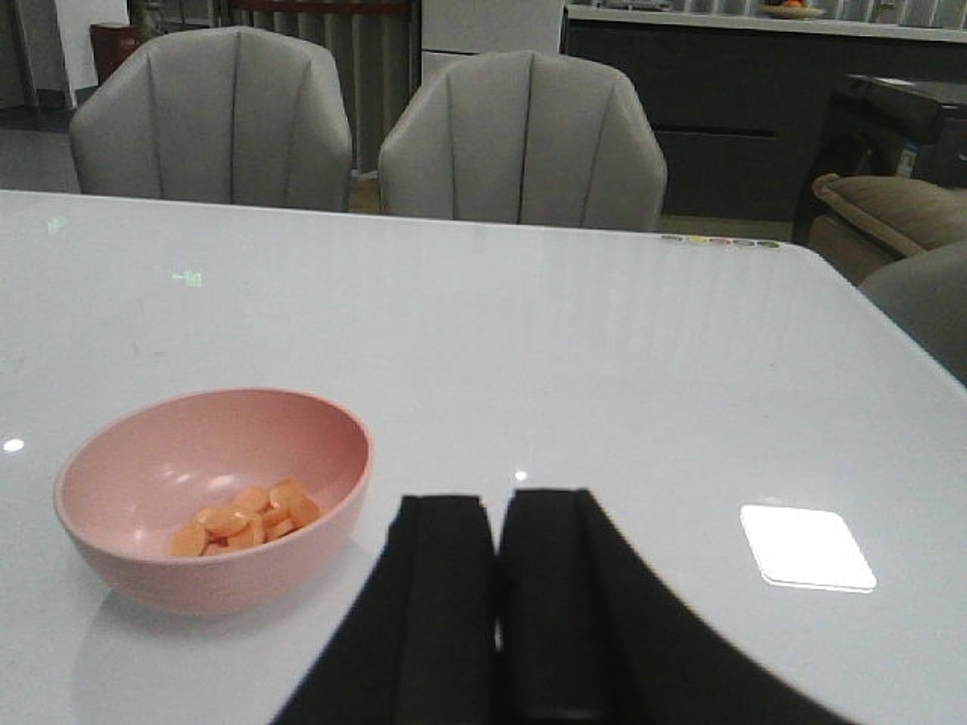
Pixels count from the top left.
Measured left/right from the fingertips, the bowl at x=183, y=453 sits 15.1 cm to the left.
Only counting the approach direction, the bowl at x=183, y=453 is forward of the fingertip plane by 23.0 cm.
